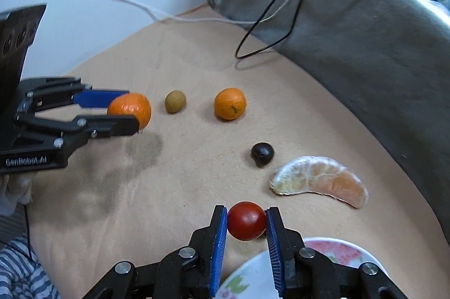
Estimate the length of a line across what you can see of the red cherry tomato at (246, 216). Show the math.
Physical span ≈ 2.5 cm
Opposite edges: (246, 201), (246, 241)
Span in pixels = 241 - 201 = 40 px
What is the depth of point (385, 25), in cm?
15.1
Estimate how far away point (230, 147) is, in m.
0.225
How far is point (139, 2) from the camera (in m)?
0.271
